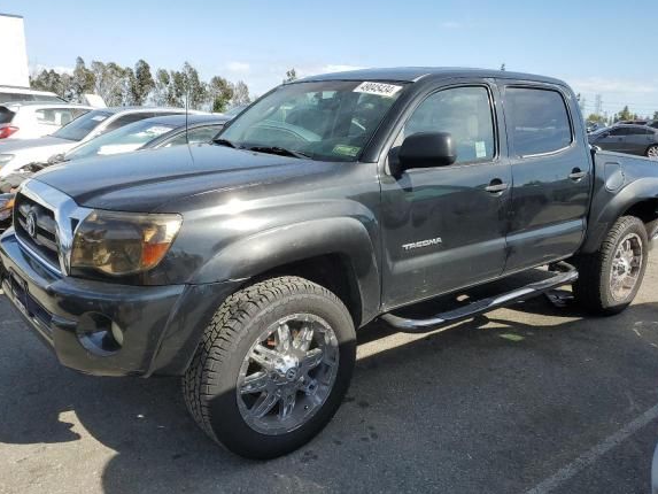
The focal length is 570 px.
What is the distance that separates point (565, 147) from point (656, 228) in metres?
1.54

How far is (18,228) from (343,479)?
7.30 feet

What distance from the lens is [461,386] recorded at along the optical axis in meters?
3.51

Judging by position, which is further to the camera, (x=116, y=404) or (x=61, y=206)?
(x=116, y=404)

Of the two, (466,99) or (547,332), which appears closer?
(466,99)

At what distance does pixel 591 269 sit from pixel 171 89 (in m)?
28.6

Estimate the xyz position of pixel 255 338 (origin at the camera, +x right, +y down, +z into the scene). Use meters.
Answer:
(-0.33, 0.41, 2.55)

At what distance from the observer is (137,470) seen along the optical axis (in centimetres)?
265

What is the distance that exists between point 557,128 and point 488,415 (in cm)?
219

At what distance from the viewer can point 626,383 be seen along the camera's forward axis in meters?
3.59

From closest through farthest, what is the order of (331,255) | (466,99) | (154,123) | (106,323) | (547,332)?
(106,323)
(331,255)
(466,99)
(547,332)
(154,123)

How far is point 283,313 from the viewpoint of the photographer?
2598 mm

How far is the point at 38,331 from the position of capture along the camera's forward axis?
263 centimetres

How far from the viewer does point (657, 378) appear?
366cm

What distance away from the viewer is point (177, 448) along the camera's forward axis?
9.26 ft

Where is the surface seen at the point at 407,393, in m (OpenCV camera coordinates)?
(0.47, 0.89, 3.41)

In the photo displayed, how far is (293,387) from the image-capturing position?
9.20 feet

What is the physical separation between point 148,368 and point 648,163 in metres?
4.29

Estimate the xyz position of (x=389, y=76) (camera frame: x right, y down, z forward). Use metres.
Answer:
(0.37, -1.04, 3.46)

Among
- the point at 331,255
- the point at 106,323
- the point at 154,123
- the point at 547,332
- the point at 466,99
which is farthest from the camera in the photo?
the point at 154,123

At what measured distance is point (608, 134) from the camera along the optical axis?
2113 centimetres

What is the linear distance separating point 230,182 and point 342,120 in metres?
0.98

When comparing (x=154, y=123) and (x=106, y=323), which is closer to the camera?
(x=106, y=323)
